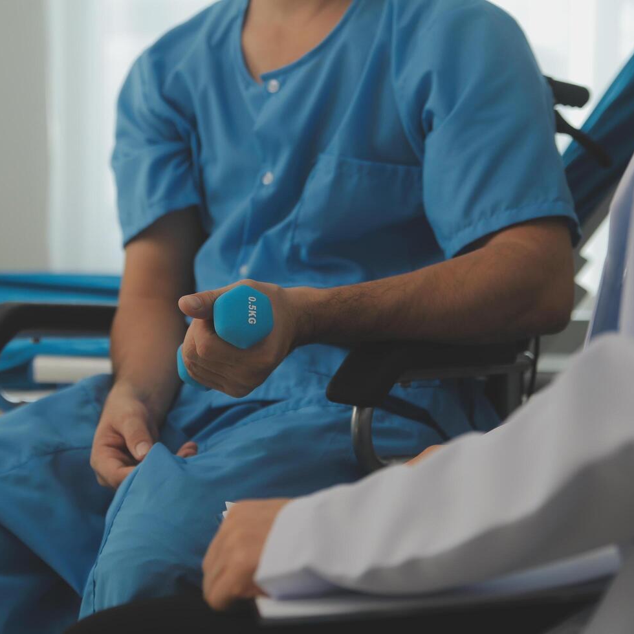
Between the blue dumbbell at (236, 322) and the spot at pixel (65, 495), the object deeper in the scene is the spot at pixel (65, 495).
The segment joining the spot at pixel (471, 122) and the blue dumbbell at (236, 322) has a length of 0.4 metres.
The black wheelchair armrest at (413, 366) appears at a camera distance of 1.3 metres.
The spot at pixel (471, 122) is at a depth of 1.3 metres.
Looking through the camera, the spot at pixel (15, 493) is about 1.3 metres away.
